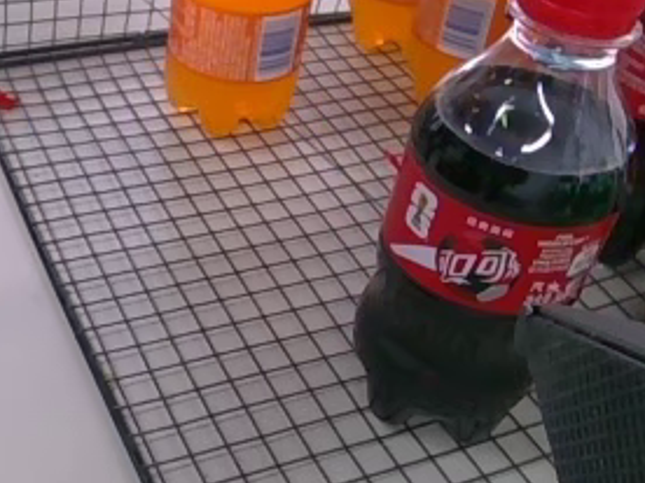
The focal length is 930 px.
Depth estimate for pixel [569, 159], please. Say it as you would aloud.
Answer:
Twenty-six centimetres
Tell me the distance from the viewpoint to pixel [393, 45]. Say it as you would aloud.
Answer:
Fifty-one centimetres
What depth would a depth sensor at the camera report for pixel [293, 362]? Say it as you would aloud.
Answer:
Thirty-three centimetres
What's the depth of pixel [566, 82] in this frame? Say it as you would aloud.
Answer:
Twenty-five centimetres
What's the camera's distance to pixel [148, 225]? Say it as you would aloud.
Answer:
Thirty-eight centimetres
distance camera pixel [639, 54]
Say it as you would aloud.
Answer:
Thirty-five centimetres
